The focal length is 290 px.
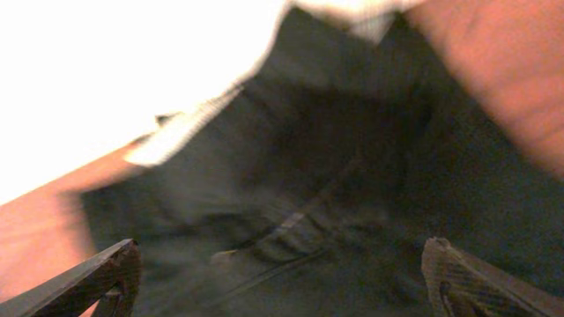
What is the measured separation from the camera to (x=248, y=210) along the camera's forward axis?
10.17 inches

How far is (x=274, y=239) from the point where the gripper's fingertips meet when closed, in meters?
0.15

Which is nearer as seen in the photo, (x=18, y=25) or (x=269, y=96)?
(x=18, y=25)

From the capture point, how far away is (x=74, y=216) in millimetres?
318

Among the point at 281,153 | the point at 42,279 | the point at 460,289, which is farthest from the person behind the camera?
the point at 42,279

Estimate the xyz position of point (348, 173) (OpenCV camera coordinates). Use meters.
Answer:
(0.058, 0.013, 0.242)

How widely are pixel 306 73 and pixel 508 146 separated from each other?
0.17 m

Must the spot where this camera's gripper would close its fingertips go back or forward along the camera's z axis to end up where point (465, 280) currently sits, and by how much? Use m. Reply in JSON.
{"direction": "back", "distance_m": 0.023}

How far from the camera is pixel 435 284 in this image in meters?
0.09

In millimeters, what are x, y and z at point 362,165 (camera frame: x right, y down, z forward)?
(70, 7, 240)

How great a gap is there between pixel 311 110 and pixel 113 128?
0.649 ft

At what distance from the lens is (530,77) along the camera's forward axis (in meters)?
0.22

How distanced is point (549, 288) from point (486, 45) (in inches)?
7.49

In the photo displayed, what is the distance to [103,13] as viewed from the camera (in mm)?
187

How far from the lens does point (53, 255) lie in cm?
30.8

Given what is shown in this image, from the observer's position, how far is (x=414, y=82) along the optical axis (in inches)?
9.96

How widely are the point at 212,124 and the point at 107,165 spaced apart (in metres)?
0.14

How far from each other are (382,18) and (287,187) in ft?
0.62

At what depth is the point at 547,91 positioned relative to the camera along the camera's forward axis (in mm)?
217

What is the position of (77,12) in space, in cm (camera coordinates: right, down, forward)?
(-13.0, -9.3, 18.2)

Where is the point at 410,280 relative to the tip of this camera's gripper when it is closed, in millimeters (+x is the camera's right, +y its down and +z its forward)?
(92, 52, 104)

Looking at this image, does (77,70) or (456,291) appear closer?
(456,291)

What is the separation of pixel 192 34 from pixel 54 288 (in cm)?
20.0

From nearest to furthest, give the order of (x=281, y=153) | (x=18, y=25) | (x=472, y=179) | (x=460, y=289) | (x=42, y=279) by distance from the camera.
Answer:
(x=460, y=289)
(x=18, y=25)
(x=472, y=179)
(x=281, y=153)
(x=42, y=279)

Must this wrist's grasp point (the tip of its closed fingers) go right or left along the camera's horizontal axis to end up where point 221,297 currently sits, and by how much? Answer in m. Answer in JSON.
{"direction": "left", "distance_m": 0.048}

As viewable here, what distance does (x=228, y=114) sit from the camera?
28.1 cm

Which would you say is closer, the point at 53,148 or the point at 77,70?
the point at 77,70
